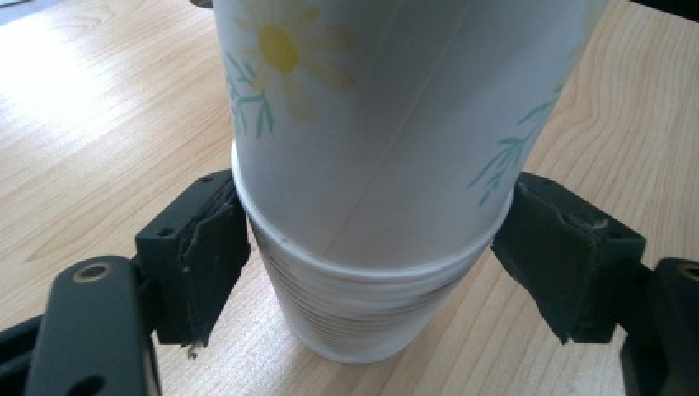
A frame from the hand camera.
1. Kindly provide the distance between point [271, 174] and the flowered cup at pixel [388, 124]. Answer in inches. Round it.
The distance is about 1 in.
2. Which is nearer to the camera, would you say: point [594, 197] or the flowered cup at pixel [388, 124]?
That would be the flowered cup at pixel [388, 124].
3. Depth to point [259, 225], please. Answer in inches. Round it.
3 in.
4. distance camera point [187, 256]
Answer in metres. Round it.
I'd say 0.07 m.
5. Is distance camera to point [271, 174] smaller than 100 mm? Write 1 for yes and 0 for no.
1
